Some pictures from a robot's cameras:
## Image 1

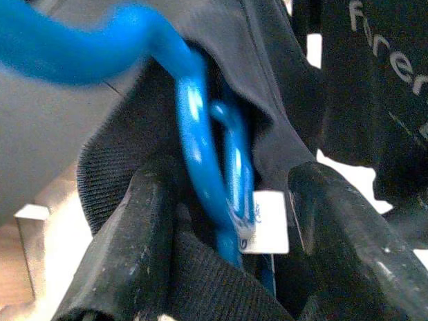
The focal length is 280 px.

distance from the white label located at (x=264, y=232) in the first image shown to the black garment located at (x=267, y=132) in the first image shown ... 4.2 cm
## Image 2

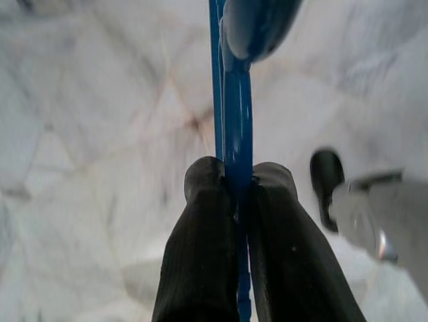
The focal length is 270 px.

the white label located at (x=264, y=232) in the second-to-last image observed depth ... 11.1 cm
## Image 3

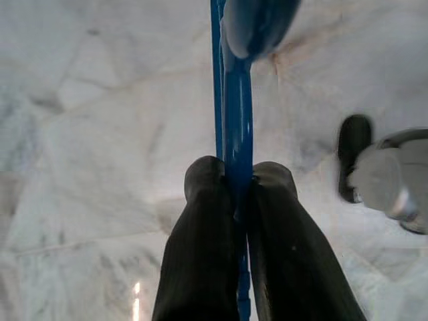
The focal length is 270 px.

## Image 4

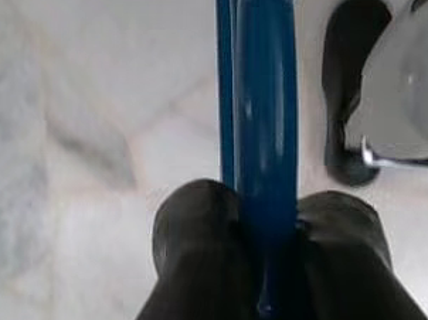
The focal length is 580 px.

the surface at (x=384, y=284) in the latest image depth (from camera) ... 7.1 cm
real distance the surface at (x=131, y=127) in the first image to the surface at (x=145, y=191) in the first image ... 2.7 cm
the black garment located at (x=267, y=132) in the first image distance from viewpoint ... 12.2 cm
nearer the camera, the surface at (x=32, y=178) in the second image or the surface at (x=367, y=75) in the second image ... The surface at (x=367, y=75) in the second image
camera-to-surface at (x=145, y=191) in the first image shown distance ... 7.2 cm
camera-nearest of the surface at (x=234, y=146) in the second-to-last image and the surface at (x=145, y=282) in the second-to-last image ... The surface at (x=234, y=146) in the second-to-last image
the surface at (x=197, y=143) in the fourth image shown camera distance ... 61.6 cm
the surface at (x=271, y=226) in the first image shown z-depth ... 11.2 cm
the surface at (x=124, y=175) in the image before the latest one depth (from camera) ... 74.4 cm
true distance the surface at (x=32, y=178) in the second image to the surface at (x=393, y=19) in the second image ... 104.0 cm
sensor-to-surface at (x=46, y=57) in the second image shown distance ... 82.8 cm
